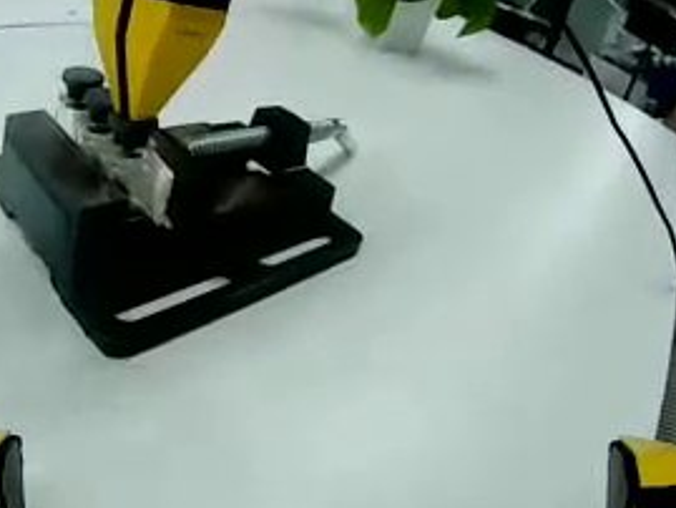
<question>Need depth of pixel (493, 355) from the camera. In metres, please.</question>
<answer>about 0.241 m</answer>
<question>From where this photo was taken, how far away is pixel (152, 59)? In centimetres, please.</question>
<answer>about 14.9 cm</answer>
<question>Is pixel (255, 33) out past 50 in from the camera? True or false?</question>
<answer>false</answer>
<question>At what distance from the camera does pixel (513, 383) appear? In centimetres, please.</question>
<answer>about 23.0 cm</answer>
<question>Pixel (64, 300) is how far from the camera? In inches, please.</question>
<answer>about 6.9 in</answer>
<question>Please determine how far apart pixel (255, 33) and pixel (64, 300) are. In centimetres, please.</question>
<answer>about 51.5 cm</answer>
